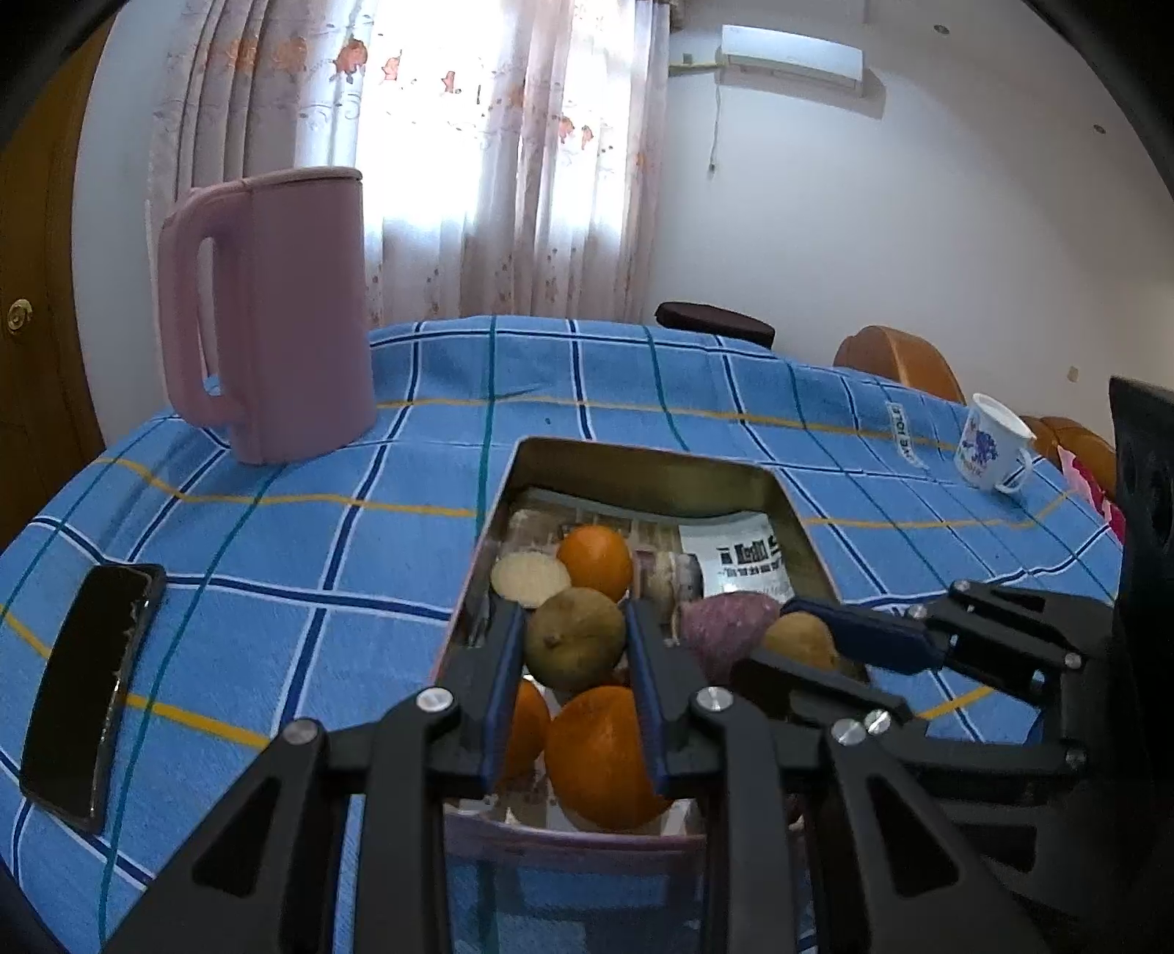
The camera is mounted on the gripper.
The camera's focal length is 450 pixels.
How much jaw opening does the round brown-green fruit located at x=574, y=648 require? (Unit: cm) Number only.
2.5
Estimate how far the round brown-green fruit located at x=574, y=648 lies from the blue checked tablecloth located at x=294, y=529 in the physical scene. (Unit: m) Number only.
0.198
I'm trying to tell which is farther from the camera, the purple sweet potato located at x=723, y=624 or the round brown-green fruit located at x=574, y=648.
purple sweet potato
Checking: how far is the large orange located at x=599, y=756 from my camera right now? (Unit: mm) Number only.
107
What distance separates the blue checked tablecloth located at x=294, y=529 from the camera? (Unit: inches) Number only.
8.6
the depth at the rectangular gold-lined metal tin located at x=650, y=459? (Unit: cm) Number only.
24.6
